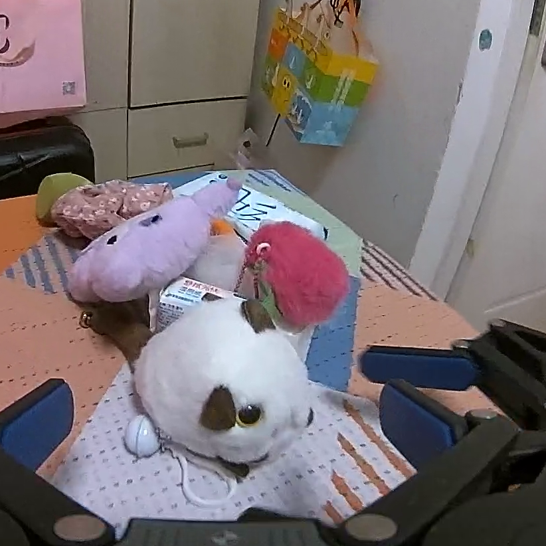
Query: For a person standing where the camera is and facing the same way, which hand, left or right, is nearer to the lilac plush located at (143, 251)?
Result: Left
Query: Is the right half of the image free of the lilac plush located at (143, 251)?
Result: Yes
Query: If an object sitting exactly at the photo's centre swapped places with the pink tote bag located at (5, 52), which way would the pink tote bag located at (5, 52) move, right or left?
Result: Right
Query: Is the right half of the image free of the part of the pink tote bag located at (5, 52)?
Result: Yes
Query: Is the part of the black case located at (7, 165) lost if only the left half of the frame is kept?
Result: No
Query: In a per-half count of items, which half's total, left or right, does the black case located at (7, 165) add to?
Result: Left
